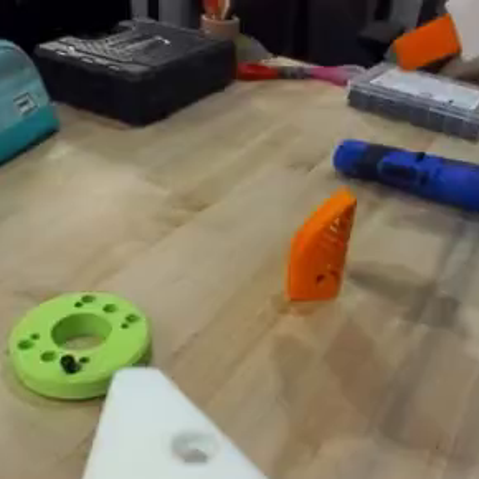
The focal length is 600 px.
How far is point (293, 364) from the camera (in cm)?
41.6
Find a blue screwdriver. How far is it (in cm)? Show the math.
Position in the image: (435, 175)
Edges: (434, 201), (443, 158)
Size in the image = √((443 - 434)² + (201 - 158)²) = 44 px
Real size ≈ 4.4 cm
Distance = focal length × real size / size in the image = 600 × 4.4 / 44 = 60.0 cm
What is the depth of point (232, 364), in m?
0.411
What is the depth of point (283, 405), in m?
0.385
